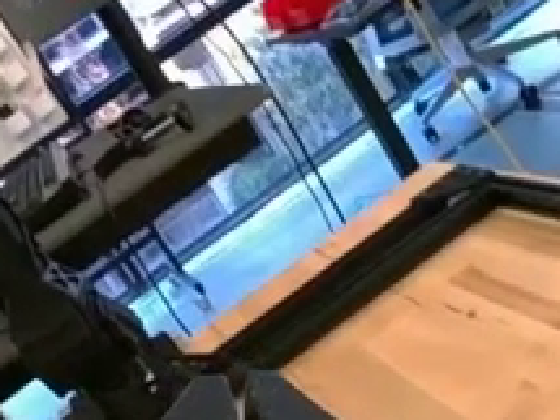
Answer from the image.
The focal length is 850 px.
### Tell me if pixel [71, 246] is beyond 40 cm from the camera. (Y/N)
Y

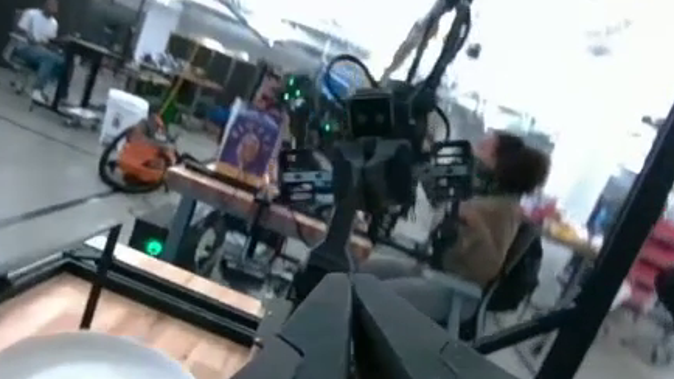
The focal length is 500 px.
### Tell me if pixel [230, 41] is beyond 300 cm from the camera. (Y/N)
Y

